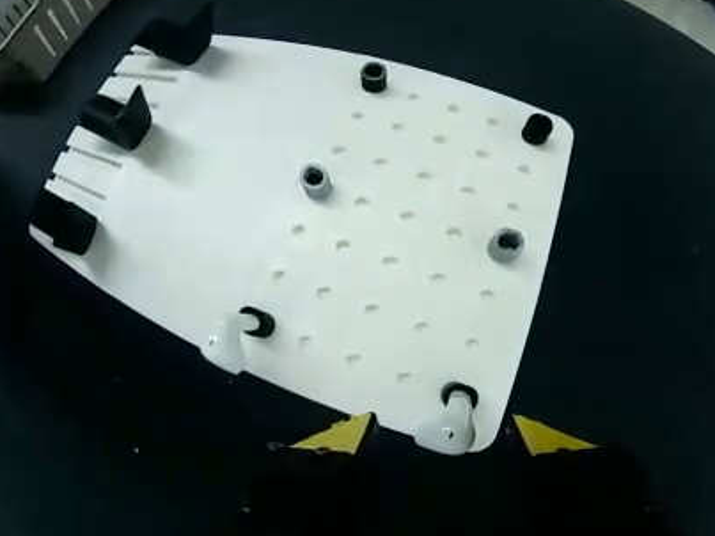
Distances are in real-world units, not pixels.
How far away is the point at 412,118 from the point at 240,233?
92 mm

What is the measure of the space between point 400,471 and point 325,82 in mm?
180

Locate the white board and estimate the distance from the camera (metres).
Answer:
[403, 171], 0.155 metres

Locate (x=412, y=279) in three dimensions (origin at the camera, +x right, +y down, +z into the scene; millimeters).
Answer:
(21, 4, 143)

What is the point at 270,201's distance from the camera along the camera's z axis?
15.8 cm

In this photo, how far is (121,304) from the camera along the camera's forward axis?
165mm

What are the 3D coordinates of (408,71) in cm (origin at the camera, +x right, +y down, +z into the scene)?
(2.1, -9.9, 16.9)

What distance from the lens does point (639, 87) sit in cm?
16.6

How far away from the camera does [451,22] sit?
7.40 inches

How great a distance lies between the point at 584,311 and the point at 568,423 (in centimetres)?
4.9

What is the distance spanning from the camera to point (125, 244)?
16.4 centimetres

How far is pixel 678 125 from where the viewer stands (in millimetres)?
157

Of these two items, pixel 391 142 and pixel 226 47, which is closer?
pixel 391 142

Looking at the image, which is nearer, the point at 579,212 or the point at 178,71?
the point at 579,212

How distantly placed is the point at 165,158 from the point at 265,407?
0.13 meters

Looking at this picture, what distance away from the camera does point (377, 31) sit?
0.19m

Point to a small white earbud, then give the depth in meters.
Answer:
(449, 414), 0.103 meters

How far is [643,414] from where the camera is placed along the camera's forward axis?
0.401ft

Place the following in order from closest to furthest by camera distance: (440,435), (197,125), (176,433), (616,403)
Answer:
(440,435)
(616,403)
(176,433)
(197,125)
